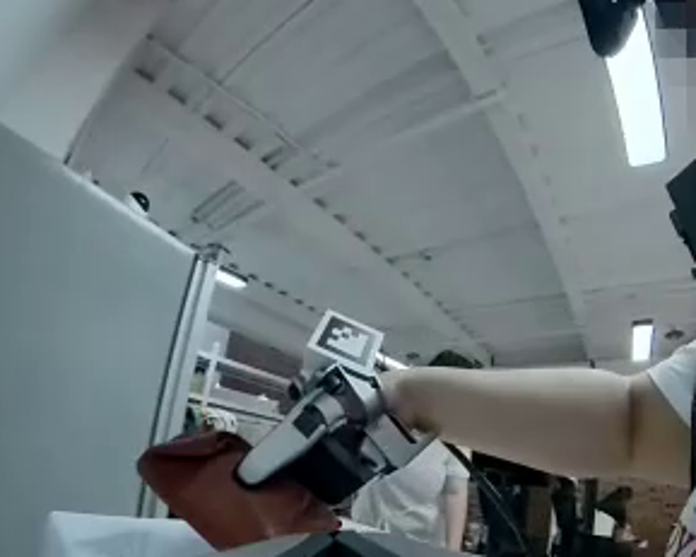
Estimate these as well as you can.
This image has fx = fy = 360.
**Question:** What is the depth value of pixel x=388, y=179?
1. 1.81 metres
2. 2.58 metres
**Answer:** 2.

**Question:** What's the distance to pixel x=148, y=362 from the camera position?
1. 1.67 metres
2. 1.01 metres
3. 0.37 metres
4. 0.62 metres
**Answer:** 4.

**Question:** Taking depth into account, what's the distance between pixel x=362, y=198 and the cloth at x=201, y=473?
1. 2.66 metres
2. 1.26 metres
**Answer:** 1.

